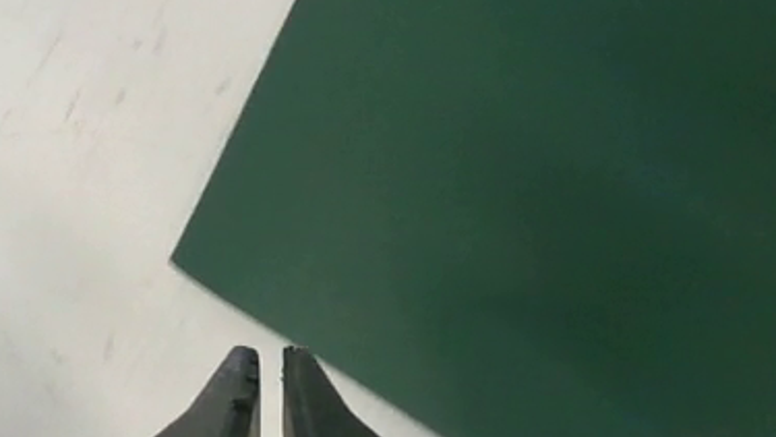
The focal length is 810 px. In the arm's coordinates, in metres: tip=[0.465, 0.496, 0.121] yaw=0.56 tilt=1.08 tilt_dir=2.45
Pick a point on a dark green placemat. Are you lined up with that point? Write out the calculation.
Dark green placemat: pixel (576, 170)
Going straight down, the gripper lands at: (439, 364)
Gap right in the picture ≈ 0.040 m
Gap up in the picture ≈ 0.052 m
Picture right, in the arm's axes = (cos(yaw), sin(yaw)) = (cos(0.56), sin(0.56)) = (0.847, 0.531)
Picture up, in the arm's axes = (-sin(yaw), cos(yaw)) = (-0.531, 0.847)
Move = gap right · picture right + gap up · picture up = 0.040 · (0.847, 0.531) + 0.052 · (-0.531, 0.847) = (0.006, 0.065) m
Target = tip + move = (0.465, 0.496) + (0.006, 0.065) = (0.471, 0.561) m
Length of the move = √(0.006² + 0.065²) = 0.065 m
Lined up (within 0.02 m)? 0.065 ≥ 0.02, so no
